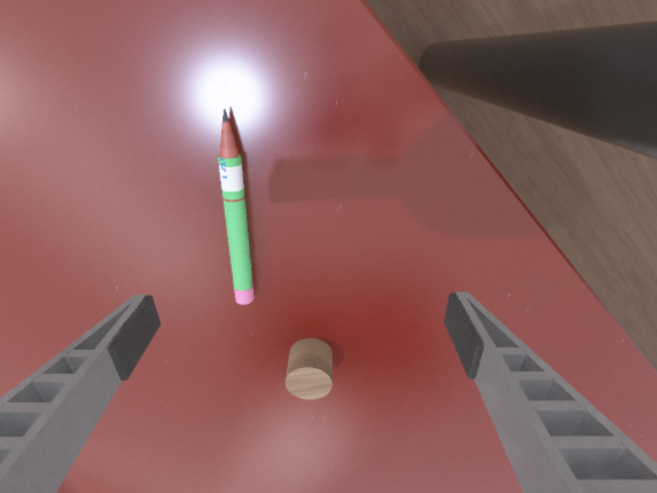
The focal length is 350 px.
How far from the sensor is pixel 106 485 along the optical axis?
0.387 meters

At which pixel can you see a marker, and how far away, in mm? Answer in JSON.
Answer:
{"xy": [235, 213], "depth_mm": 209}

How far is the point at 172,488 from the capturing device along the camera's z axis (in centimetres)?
38.7

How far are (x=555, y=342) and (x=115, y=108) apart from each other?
1.113 feet

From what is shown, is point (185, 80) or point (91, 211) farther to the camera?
point (91, 211)

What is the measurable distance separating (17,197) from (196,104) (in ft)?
0.451

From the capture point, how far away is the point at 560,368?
286mm

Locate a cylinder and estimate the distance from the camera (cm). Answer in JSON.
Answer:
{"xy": [310, 369], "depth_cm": 25.1}

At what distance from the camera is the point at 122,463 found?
365mm

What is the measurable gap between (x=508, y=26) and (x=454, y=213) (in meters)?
0.798

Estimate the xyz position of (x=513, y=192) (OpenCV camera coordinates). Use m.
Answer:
(0.112, -0.033, 0.214)

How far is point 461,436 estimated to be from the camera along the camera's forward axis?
0.331 m

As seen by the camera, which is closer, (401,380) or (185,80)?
(185,80)

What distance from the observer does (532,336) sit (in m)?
0.270

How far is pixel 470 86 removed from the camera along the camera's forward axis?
0.521 m

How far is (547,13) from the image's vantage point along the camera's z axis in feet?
2.513

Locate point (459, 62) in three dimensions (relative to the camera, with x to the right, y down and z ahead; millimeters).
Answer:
(209, -294, 557)

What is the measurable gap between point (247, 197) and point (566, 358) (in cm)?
27.4

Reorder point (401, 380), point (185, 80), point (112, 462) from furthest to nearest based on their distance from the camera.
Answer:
1. point (112, 462)
2. point (401, 380)
3. point (185, 80)
